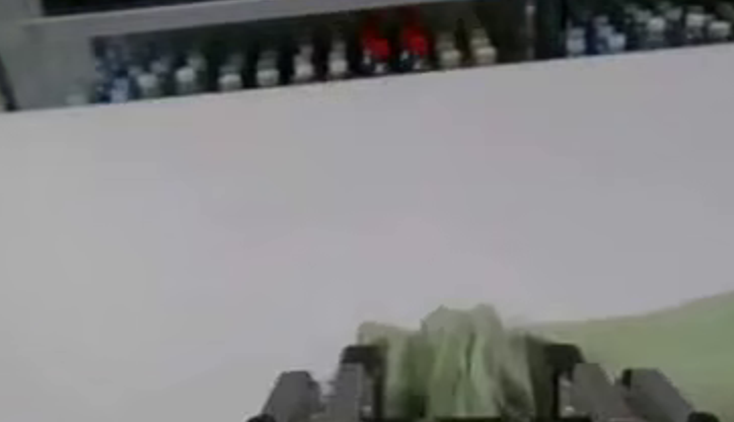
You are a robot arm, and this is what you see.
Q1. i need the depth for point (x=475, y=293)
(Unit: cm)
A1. Around 33.4cm.

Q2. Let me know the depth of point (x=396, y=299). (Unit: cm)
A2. The camera is 33.7cm from point (x=396, y=299).

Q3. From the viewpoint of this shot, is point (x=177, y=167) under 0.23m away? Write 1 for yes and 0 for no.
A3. 0

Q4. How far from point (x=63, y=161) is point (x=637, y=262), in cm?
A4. ~40.0cm

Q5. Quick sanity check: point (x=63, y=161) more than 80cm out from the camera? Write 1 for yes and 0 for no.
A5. 0

